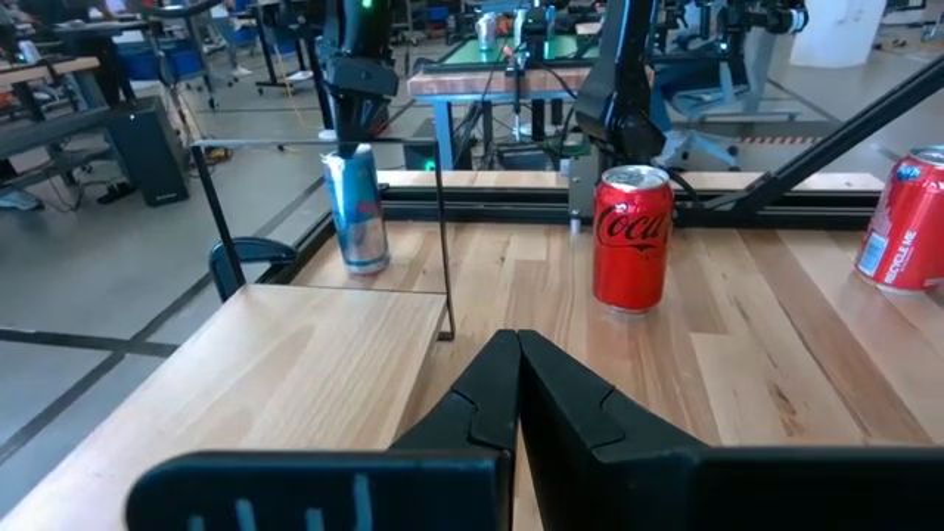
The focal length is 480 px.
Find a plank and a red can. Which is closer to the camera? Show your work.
Plank: at (289, 376), depth ≈ 33.5 cm
Red can: at (634, 201), depth ≈ 38.4 cm
Comparison: 33.5 < 38.4
Closer to the camera: plank
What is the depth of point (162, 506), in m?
0.036
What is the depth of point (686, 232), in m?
0.570
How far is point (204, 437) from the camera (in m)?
0.293
